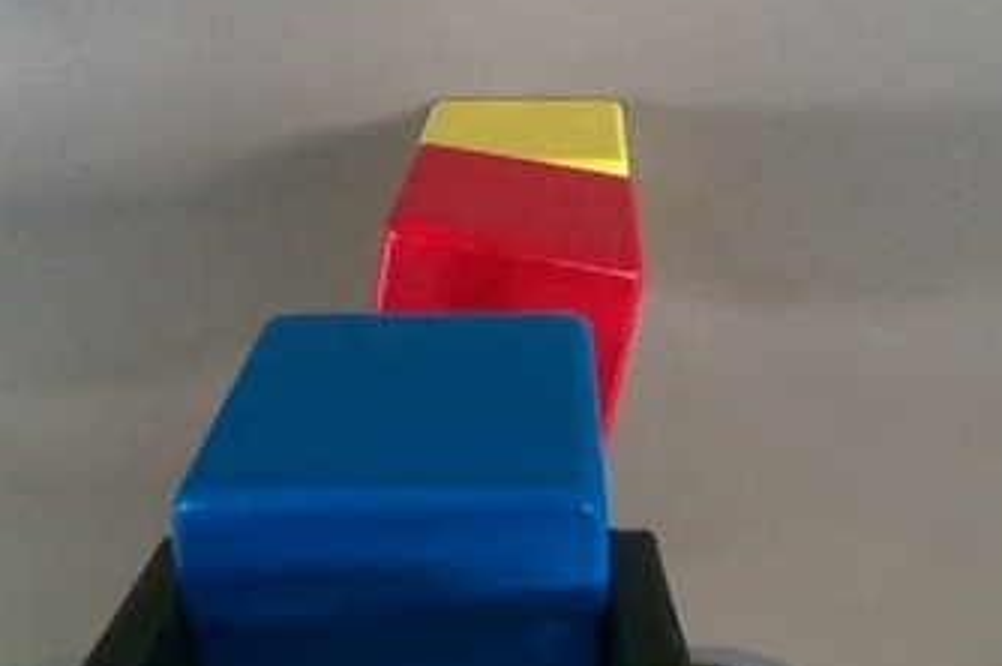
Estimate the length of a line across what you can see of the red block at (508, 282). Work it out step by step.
Physical size ≈ 4.9 cm
Endpoints: (382, 256), (637, 310)
Apparent size = √((637 - 382)² + (310 - 256)²) = 261 px
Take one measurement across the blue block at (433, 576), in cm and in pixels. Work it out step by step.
Physical size ≈ 5.0 cm
Endpoints: (175, 576), (610, 576)
Apparent size = 610 - 175 = 435 px
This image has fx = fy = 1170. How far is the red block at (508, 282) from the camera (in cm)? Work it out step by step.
Depth = focal length × physical size / apparent size = 1170 × 4.9 / 261 = 22.0 cm
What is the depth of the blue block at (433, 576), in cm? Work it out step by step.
Depth = focal length × physical size / apparent size = 1170 × 5.0 / 435 = 13.4 cm
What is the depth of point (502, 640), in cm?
13.2
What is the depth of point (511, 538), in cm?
12.9
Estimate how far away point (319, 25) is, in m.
0.304
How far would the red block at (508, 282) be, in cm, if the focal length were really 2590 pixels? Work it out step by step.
Depth = focal length × physical size / apparent size = 2590 × 4.9 / 261 = 48.6 cm
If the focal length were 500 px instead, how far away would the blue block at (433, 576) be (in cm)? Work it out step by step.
Depth = focal length × physical size / apparent size = 500 × 5.0 / 435 = 5.7 cm
